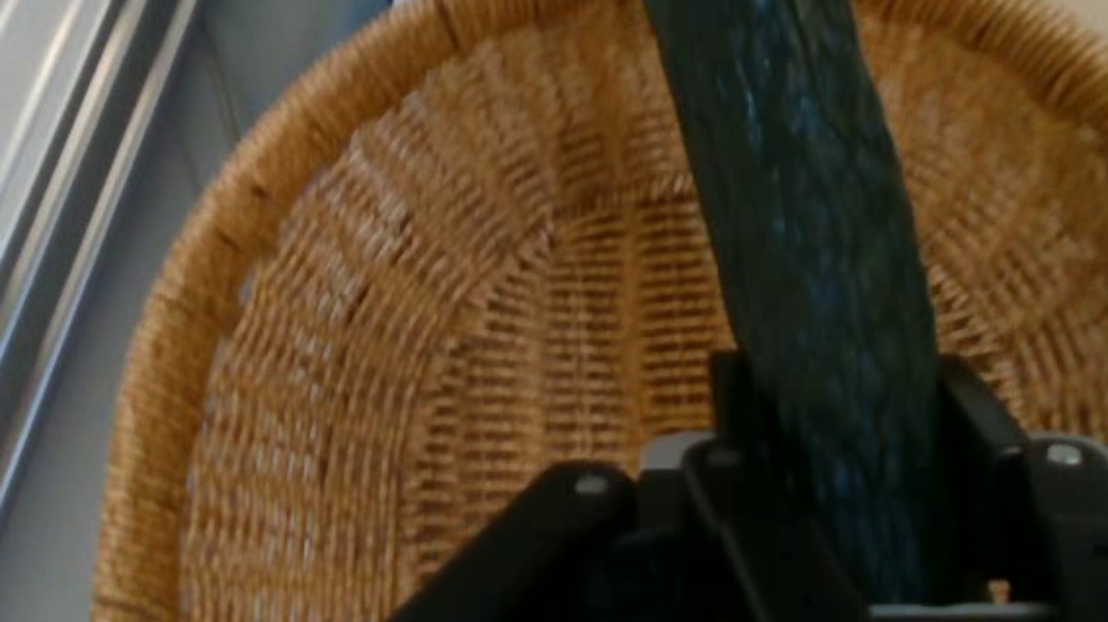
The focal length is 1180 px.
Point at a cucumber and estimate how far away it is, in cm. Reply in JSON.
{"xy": [783, 139], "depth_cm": 15.5}
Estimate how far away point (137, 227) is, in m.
0.52
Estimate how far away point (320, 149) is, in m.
0.33
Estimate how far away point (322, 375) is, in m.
0.34
